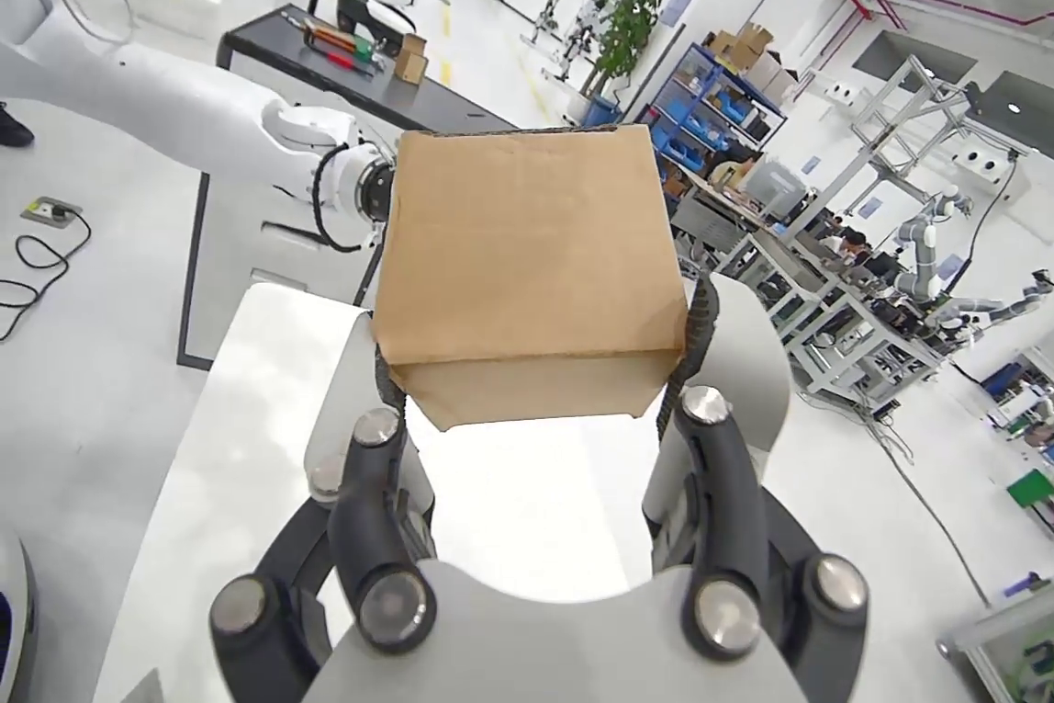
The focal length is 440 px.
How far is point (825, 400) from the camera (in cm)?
387.7
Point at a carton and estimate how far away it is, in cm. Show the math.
Location: (529, 274)
Edge pixels: (379, 282), (680, 275)
Span in pixels = sqrt((680 - 379)^2 + (282 - 275)^2) = 301 px
Real span ≈ 7.7 cm
Distance from the camera = focal length * real span / span in pixels = 440 * 7.7 / 301 = 11.3 cm
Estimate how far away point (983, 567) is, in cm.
316.5
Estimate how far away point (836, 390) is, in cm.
375.1
